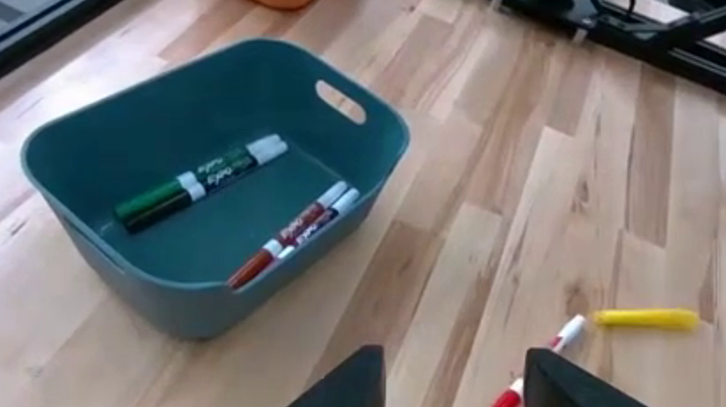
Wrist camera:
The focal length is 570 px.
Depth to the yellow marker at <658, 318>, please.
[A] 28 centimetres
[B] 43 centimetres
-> B
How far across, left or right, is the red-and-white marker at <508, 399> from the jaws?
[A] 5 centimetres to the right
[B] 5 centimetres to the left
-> A
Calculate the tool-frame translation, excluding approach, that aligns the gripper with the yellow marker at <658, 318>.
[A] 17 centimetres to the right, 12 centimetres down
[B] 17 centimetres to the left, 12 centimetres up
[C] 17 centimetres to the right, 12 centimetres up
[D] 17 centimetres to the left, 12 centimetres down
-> A
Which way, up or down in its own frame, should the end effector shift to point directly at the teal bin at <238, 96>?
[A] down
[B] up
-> B
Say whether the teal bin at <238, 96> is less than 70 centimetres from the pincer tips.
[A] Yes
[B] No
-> A
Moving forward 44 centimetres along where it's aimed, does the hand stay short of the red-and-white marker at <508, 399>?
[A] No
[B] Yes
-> A
